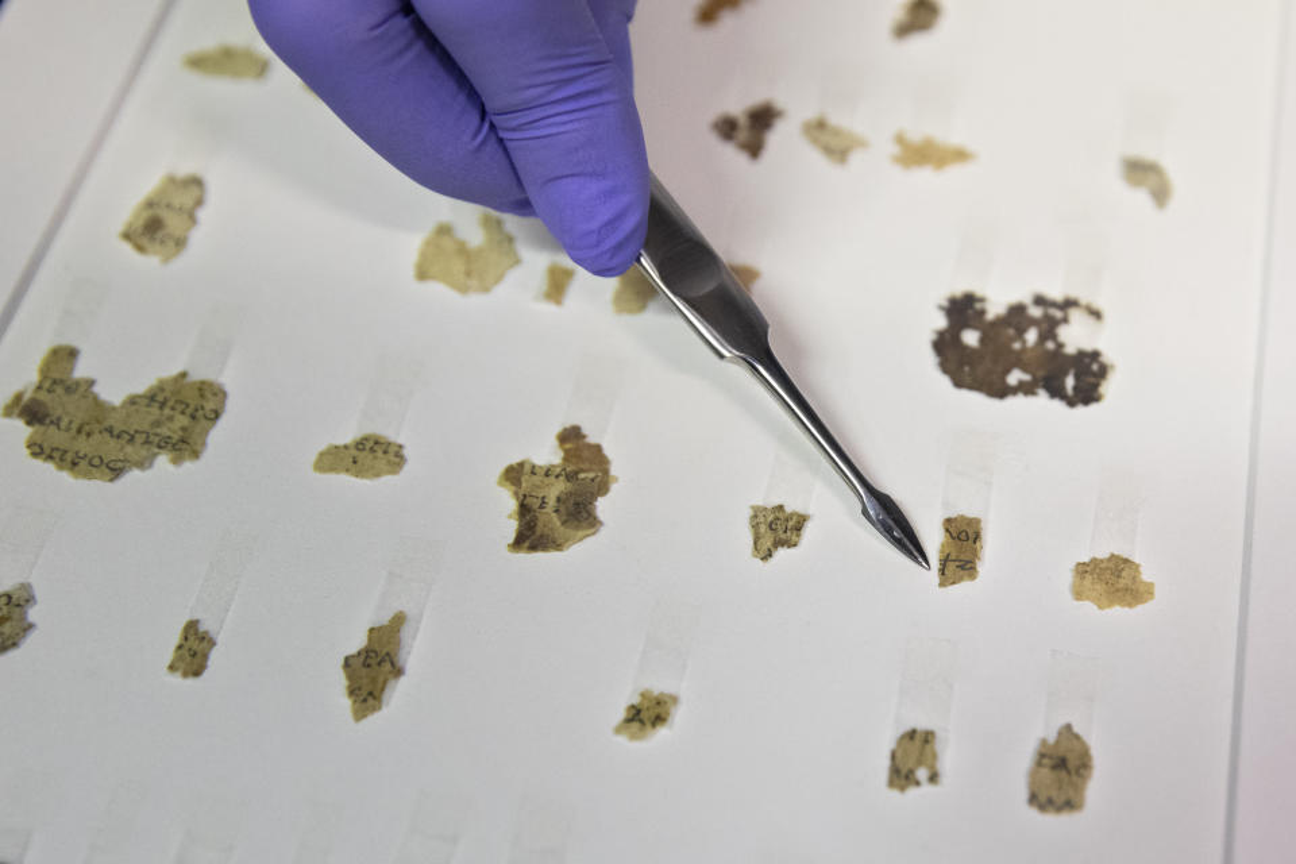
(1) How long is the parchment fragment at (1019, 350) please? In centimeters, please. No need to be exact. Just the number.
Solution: 3
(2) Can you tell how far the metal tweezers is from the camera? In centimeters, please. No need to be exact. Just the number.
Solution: 28
